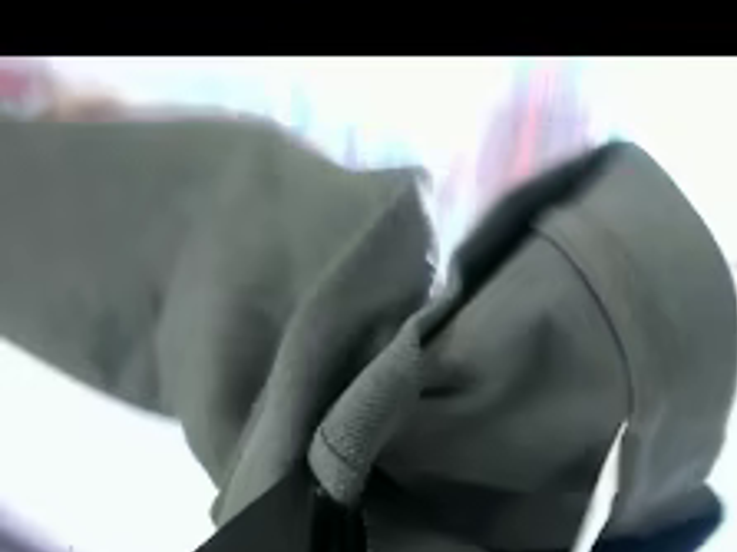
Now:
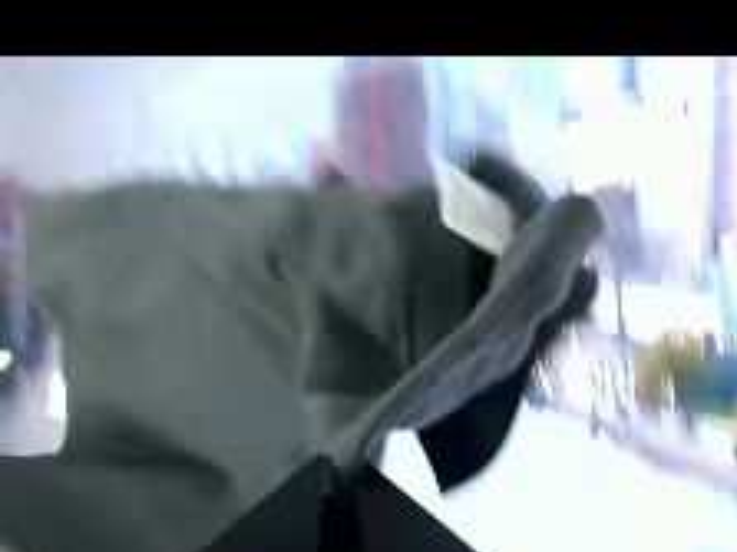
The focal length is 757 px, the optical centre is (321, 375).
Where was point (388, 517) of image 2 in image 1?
on the gripper
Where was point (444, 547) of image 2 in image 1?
on the gripper
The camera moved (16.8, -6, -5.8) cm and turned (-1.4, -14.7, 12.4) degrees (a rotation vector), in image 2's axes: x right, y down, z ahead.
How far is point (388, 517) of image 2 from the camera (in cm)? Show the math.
Match in image 1: it moves with the camera, so can't triangulate
Estimated depth ≈ 13.0 cm
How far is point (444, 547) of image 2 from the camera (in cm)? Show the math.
Match in image 1: it moves with the camera, so can't triangulate
Estimated depth ≈ 11.9 cm
